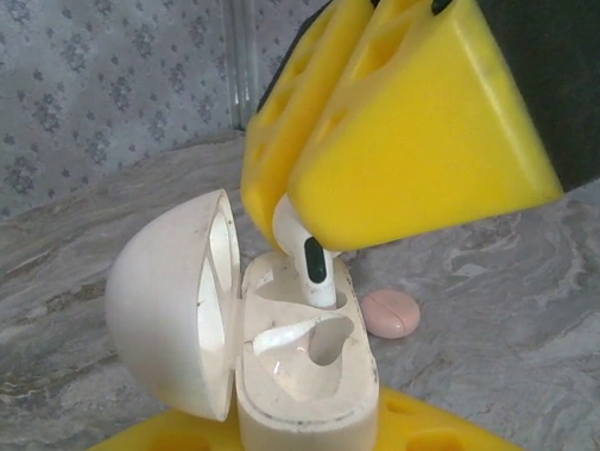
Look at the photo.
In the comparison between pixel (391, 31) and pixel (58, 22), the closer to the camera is pixel (391, 31).
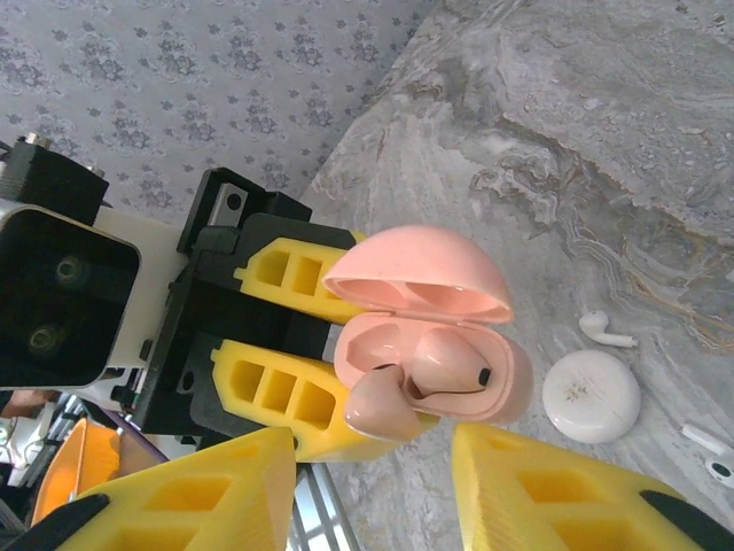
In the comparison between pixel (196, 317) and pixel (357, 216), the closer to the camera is pixel (196, 317).
